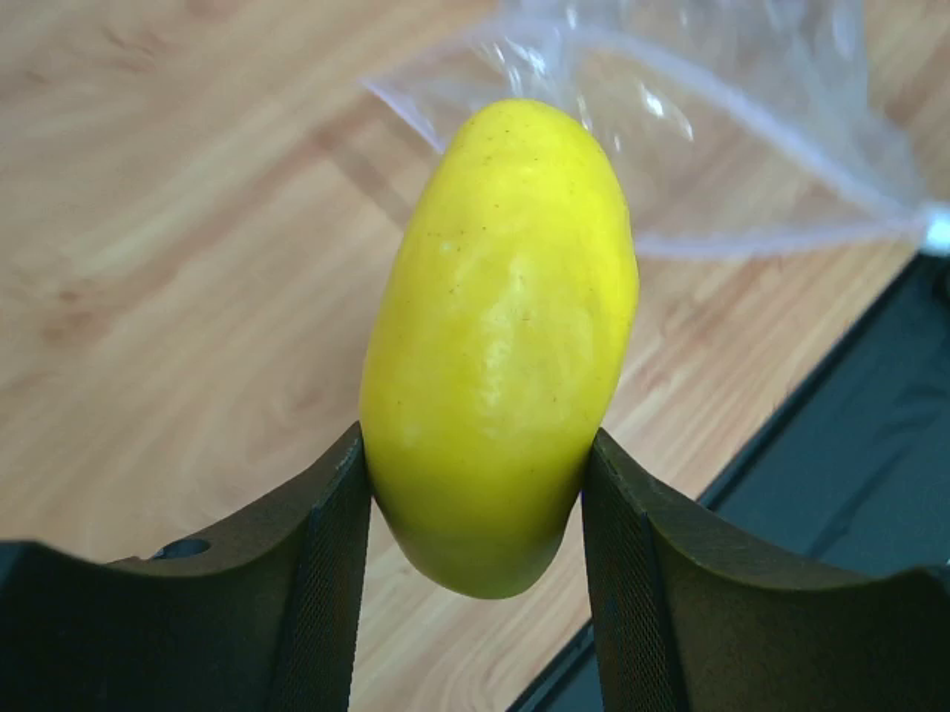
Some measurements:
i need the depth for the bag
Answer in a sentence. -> The depth is 0.333 m.
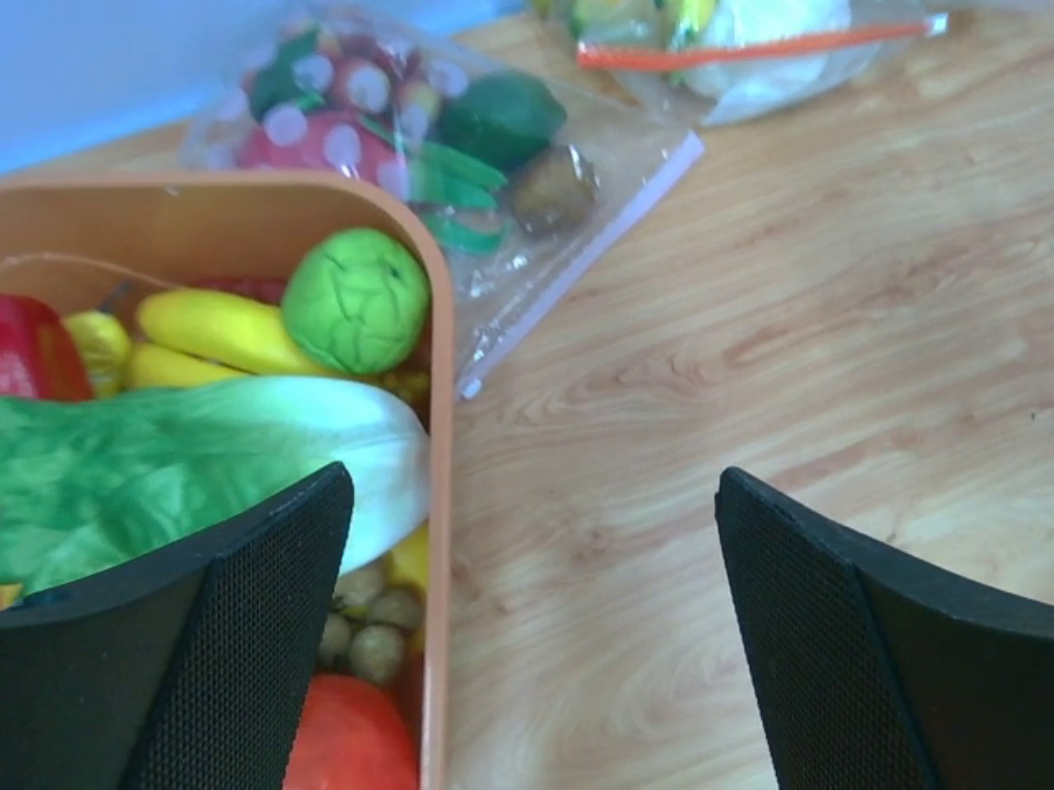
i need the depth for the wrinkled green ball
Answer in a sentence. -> The depth is 0.286 m.
